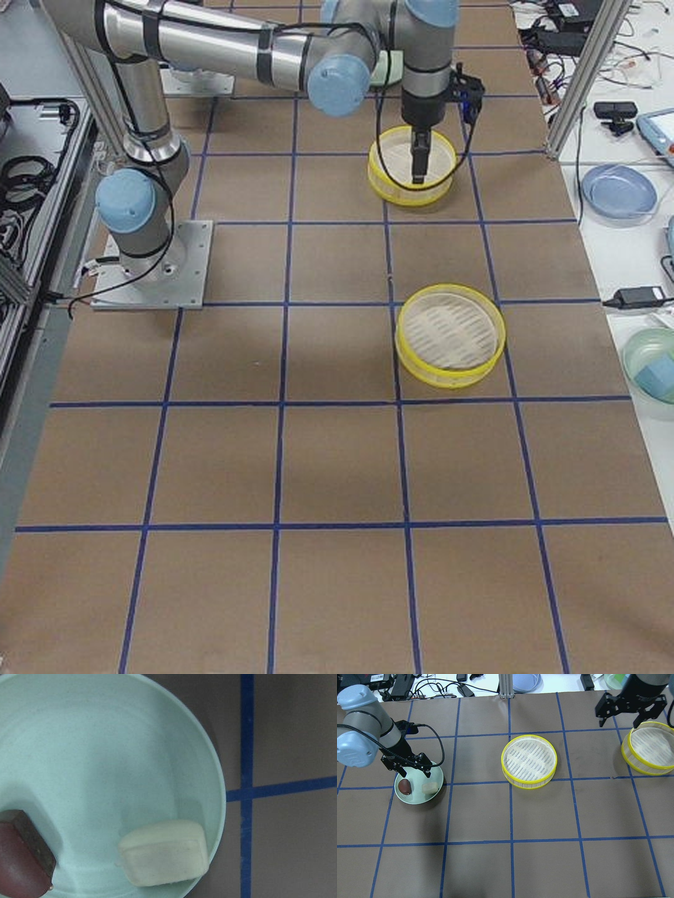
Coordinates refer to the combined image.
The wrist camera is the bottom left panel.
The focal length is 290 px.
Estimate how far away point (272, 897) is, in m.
0.27
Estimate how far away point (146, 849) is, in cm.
19.9
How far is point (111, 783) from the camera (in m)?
0.22
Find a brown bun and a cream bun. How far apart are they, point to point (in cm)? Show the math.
Brown bun: at (13, 862), depth ≈ 19.2 cm
Cream bun: at (166, 851), depth ≈ 19.8 cm
Difference in the image plane ≈ 10.2 cm
Depth difference = 19.8 - 19.2 = 0.6 cm
Distance = √(difference in the image plane² + depth difference²) = √(10.2² + 0.6²) = 10.2 cm
